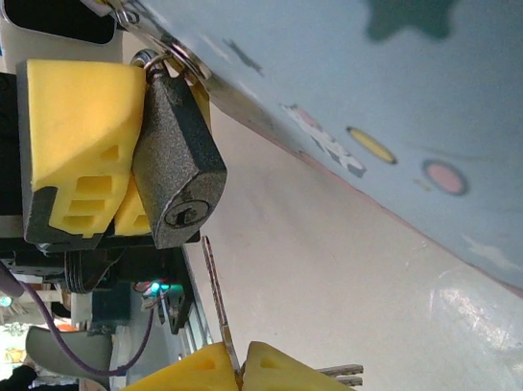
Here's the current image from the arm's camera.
What length does the padlock seen at x=179, y=172 have, in millimetres? Tell me briefly.
About 44 millimetres.
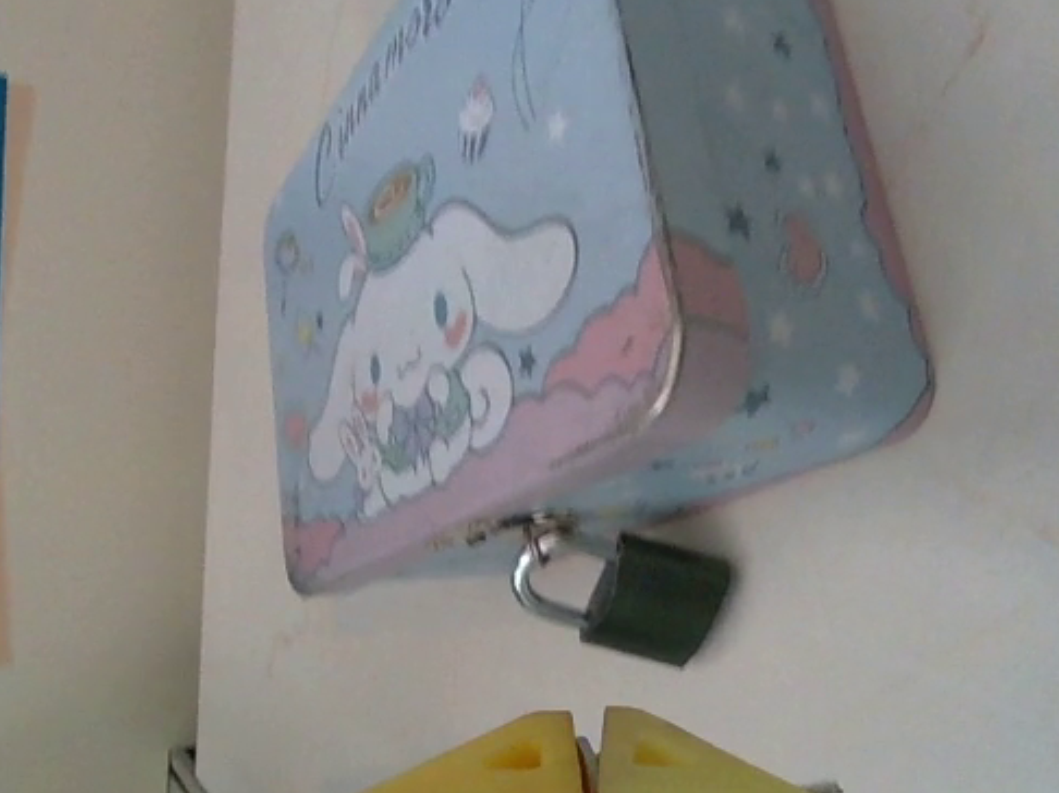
What length does the small dark padlock have, in millimetres? Tell me briefly.
About 51 millimetres.
